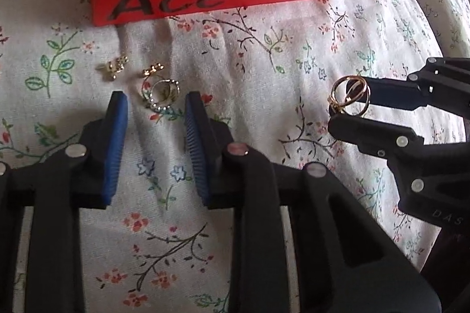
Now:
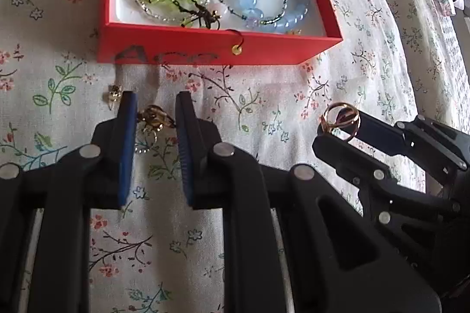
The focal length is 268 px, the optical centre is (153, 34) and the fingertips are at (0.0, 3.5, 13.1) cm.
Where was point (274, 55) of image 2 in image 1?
out of view
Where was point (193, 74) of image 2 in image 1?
[207, 20]
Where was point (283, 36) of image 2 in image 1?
out of view
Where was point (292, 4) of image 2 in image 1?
out of view
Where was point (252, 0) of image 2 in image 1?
out of view
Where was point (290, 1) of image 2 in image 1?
out of view
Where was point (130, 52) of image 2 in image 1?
[130, 1]
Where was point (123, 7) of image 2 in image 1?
out of view
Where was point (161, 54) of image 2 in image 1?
out of view
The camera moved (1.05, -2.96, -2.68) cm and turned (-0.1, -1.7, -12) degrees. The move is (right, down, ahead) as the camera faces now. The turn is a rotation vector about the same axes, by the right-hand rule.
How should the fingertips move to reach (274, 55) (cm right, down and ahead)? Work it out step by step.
Same point in image 1: out of view, so can't triangulate
Estimated depth ≈ 18.5 cm
Right of the camera ≈ 9.0 cm
Down from the camera ≈ 1.6 cm
From the fingertips = (right, down, depth) − fingertips = (9.0, 1.6, 18.5) − (0.0, 3.5, 13.1) = (9.0, -1.9, 5.4) cm
Is that point where the fingertips would close? no
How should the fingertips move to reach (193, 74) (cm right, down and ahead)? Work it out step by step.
Same point in image 1: (207, 20)
Lens distortion: small
Without the rotation = (207, 20) rotated by (0.1, 1.7, 12) degrees = (217, 32)
Parallax in y = 32 − 74 = -42 px
Pixels from centre = 32 − 34 = -2 px
Depth = (focal length × move down − pixels from centre × move ahead) / parallax = (268 × (-2.96) − (-2) × (-2.68)) / (-42) = (-793.28 − 5.36) / (-42) = -798.64 / (-42) = 19.0 cm
Right of the camera = (x − centre x) × depth / focal length = (193 − 153) × 19.0 / 268 = 2.8 cm
Down from the camera = (y − centre y) × depth / focal length = (74 − 34) × 19.0 / 268 = 2.8 cm
From the fingertips = (right, down, depth) − fingertips = (2.8, 2.8, 19.0) − (0.0, 3.5, 13.1) = (2.8, -0.7, 5.9) cm
Is that point where the fingertips would close? no
